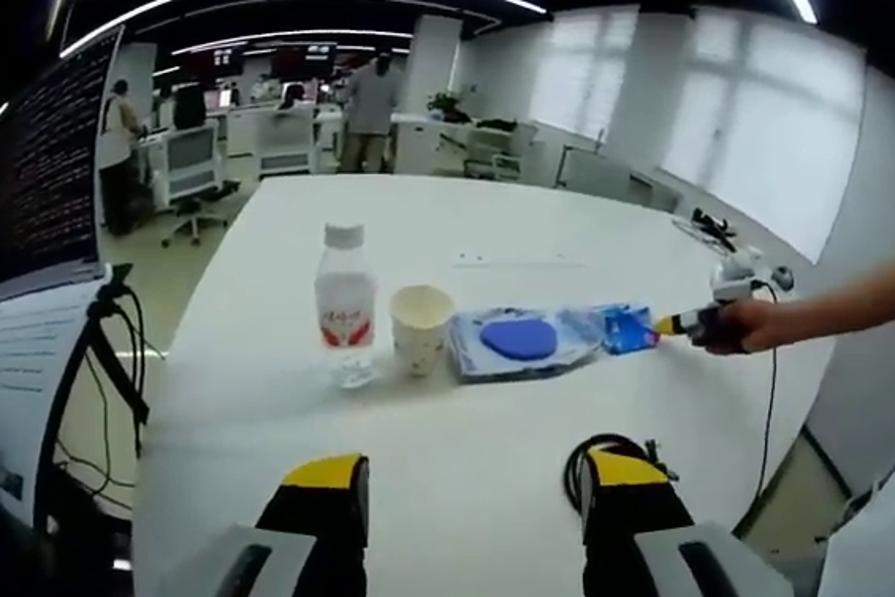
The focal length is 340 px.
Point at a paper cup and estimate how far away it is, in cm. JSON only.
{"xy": [420, 309], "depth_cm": 34.6}
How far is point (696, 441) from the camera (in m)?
0.353
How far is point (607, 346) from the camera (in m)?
0.480
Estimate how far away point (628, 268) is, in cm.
75.8
